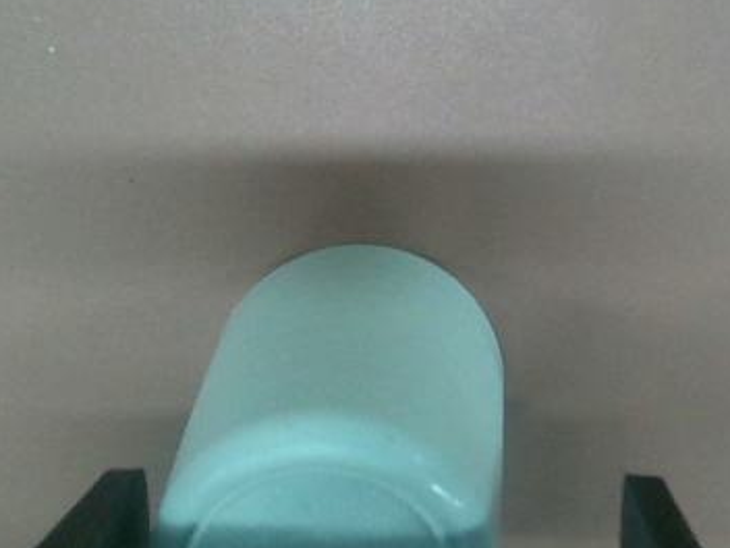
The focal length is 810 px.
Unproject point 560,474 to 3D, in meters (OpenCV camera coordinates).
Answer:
(0.052, 0.052, 0.212)

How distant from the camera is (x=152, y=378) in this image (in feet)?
0.696

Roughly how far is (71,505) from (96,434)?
0.070ft

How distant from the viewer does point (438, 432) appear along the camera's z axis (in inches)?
5.37

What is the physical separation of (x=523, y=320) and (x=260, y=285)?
0.216 ft

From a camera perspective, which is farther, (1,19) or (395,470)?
(1,19)

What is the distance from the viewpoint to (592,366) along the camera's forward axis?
0.203 m

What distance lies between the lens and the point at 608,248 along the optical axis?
195 mm

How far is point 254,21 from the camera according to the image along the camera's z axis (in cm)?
18.7

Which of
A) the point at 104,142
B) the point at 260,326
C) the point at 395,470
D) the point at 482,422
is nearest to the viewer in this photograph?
the point at 395,470

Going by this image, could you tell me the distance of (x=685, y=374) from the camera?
0.202 metres

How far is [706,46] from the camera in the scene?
0.181 metres

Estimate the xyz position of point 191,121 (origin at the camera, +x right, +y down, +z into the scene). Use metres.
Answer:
(-0.041, -0.037, 0.194)

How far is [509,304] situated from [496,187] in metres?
0.030

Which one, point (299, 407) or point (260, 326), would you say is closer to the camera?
point (299, 407)

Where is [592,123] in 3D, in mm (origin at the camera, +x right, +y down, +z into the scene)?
(55, -36, 188)

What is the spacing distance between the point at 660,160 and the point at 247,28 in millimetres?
104

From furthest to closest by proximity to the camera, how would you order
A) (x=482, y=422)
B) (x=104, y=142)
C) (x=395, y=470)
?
(x=104, y=142), (x=482, y=422), (x=395, y=470)

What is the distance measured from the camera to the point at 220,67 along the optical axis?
0.191m

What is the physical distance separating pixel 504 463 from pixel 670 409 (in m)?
0.045

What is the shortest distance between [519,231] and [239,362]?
76mm

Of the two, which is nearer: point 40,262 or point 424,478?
point 424,478

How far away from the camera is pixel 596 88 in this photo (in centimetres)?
18.5
